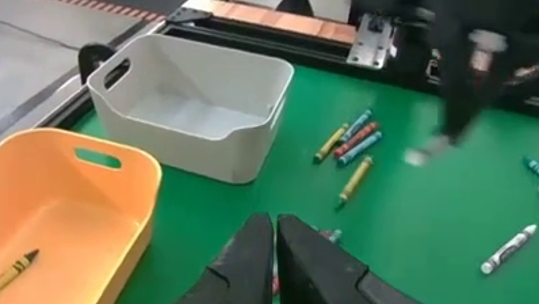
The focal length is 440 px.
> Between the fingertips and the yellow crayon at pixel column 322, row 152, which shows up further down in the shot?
The fingertips
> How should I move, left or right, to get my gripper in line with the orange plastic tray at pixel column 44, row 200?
left
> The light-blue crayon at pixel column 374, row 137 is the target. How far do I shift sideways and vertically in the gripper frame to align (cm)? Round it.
right: 15 and down: 10
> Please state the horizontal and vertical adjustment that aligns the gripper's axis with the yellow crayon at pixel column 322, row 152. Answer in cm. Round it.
right: 9 and down: 11
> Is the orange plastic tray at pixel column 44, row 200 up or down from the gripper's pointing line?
down
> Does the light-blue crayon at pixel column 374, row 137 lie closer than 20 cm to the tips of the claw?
No
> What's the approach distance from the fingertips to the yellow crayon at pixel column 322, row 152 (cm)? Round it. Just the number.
37
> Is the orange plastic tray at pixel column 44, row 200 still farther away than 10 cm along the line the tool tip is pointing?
Yes
